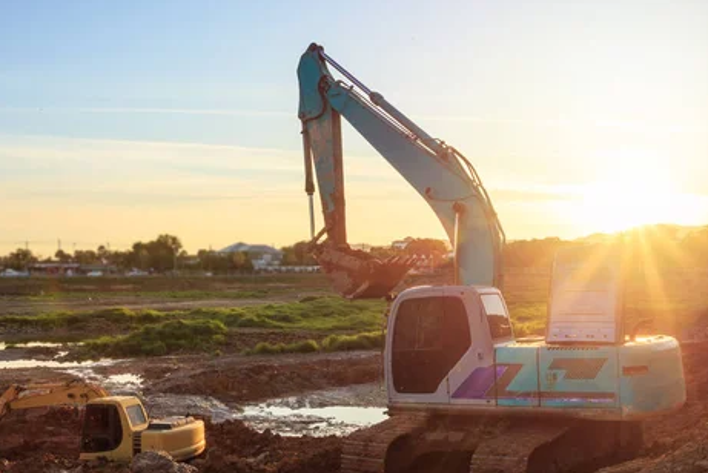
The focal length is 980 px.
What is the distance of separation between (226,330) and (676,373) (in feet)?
100

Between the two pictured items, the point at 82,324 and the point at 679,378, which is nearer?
the point at 679,378

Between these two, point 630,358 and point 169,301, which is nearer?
point 630,358

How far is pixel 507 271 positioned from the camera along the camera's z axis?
46.2ft

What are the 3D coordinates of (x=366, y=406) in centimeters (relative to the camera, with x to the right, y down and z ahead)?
(29, 394, 2259)

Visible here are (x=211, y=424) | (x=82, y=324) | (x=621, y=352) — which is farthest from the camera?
(x=82, y=324)

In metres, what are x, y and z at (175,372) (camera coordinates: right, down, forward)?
(-5.26, 4.01, 28.64)

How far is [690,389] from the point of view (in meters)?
20.3

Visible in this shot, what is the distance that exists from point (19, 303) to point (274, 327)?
35.3m

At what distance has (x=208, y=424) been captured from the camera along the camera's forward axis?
1866cm

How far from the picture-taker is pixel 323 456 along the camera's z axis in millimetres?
12772

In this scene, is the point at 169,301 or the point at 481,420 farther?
the point at 169,301

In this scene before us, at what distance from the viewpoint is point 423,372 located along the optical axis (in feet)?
37.7

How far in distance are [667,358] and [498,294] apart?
6.90 ft

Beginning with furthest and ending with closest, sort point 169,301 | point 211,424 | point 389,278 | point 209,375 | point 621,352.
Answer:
point 169,301
point 209,375
point 211,424
point 389,278
point 621,352

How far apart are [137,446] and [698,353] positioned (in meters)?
17.6

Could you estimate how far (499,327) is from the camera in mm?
11508

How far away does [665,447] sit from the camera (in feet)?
40.0

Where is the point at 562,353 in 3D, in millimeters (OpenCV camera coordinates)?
(2267, 1276, 10587)

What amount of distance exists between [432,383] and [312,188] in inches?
185

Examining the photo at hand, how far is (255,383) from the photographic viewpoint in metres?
25.1

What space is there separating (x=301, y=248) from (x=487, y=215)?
2934 mm

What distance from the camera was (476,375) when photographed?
11065mm
